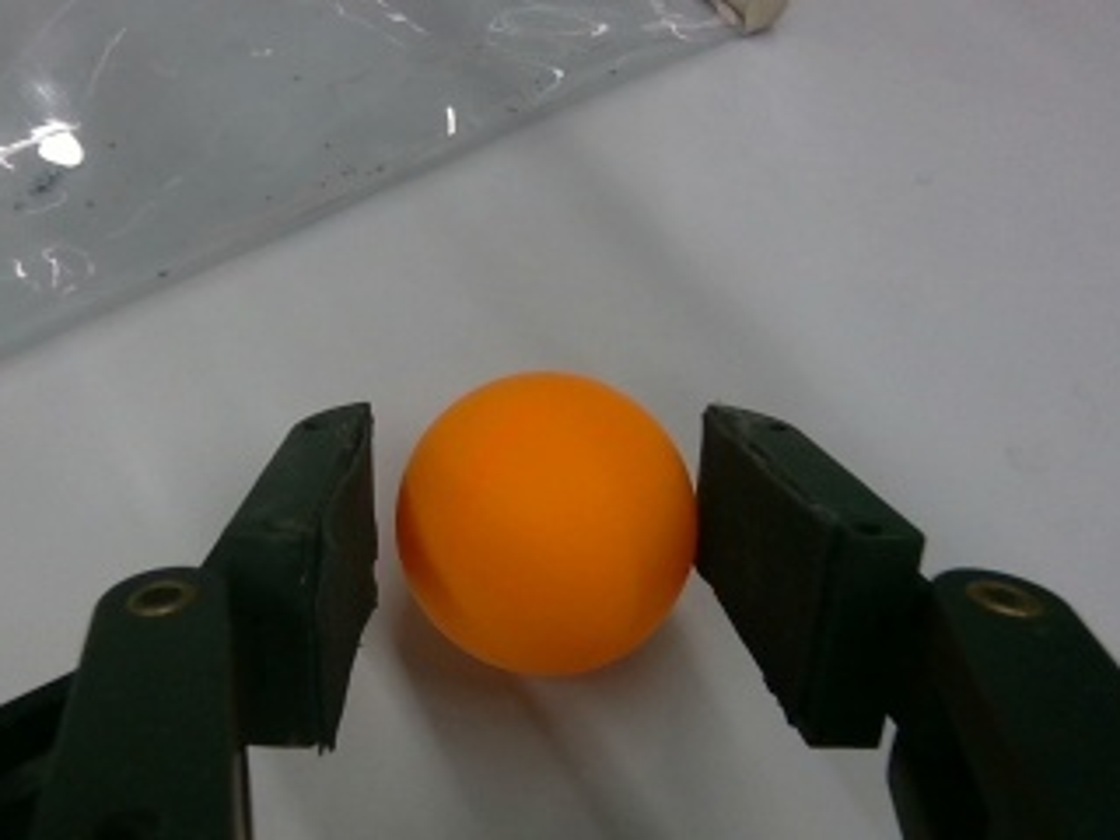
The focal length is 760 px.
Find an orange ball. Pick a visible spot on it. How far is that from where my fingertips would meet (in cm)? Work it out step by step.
Where the fingertips would meet: at (534, 463), depth ≈ 11.2 cm
Orange ball: at (544, 519), depth ≈ 7.9 cm
Ahead = object depth - fingertip depth = 7.9 - 11.2 = -3.3 cm
Right of the fingertips ≈ -0.2 cm
Down from the fingertips ≈ 0.4 cm
Straight-line distance = sqrt(ahead^2 + right^2 + down^2) = sqrt((-3.3)^2 + (-0.2)^2 + 0.4^2) = 3.3 cm
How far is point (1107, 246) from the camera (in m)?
0.15
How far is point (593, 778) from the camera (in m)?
0.11
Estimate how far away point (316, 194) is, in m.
0.15
